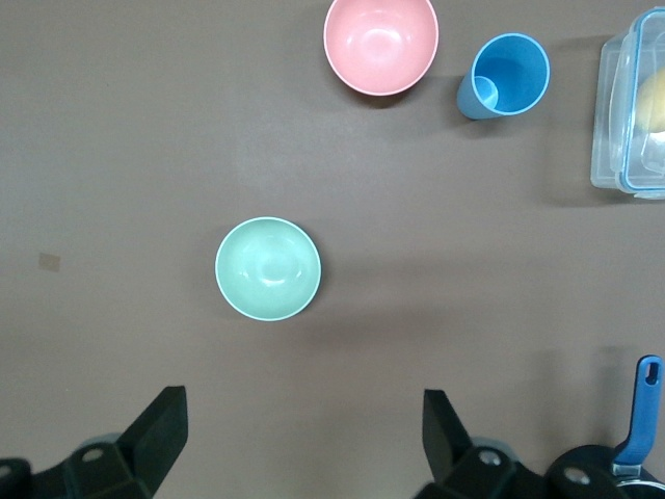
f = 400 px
[INFO] gripper advance needed to reach the pale mint-green bowl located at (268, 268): 39.2 centimetres.
[INFO] the pale mint-green bowl side relative to gripper (left/right): Left.
